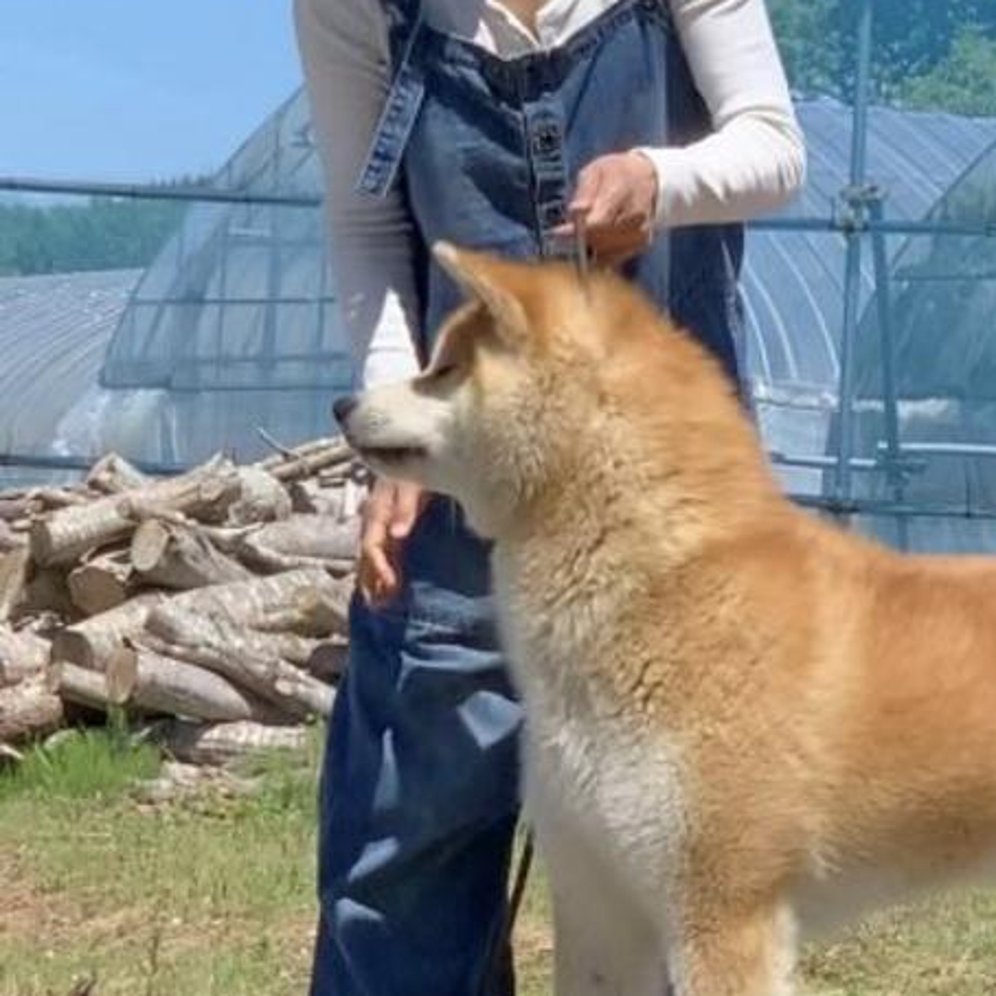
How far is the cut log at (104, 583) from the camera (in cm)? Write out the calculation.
Edges: (67, 587), (134, 587)
Real size ≈ 26.7 cm
Size in pixels = 134 − 67 = 67 px
Focal length ≈ 3520 px
Distance = focal length × real size / size in pixels = 3520 × 26.7 / 67 = 1402.7 cm
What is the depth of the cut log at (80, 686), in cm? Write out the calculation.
Edges: (49, 677), (110, 695)
Real size ≈ 24.4 cm
Size in pixels = √((110 − 49)² + (695 − 677)²) = 64 px
Distance = focal length × real size / size in pixels = 3520 × 24.4 / 64 = 1342.0 cm
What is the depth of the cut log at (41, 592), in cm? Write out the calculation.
Edges: (10, 608), (74, 608)
Real size ≈ 25.8 cm
Size in pixels = 74 − 10 = 64 px
Distance = focal length × real size / size in pixels = 3520 × 25.8 / 64 = 1419.0 cm
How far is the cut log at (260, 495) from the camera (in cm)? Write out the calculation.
Edges: (228, 508), (292, 508)
Real size ≈ 26.4 cm
Size in pixels = 292 − 228 = 64 px
Distance = focal length × real size / size in pixels = 3520 × 26.4 / 64 = 1452.0 cm
